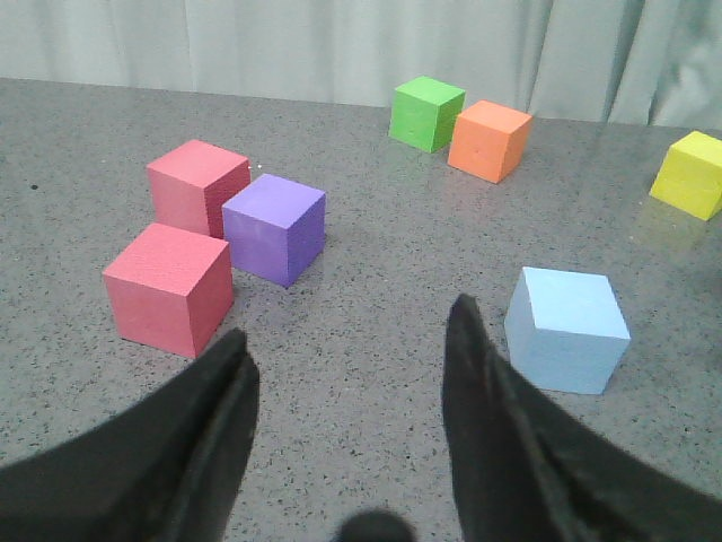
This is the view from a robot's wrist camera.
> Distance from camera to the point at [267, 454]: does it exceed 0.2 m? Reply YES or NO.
YES
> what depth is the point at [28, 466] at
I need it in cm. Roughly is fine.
~7 cm
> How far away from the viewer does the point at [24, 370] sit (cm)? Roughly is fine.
~37 cm
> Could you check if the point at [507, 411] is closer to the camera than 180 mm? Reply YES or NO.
YES
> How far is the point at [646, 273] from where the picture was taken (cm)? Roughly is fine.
~49 cm
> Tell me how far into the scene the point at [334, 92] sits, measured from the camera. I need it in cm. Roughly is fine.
~73 cm
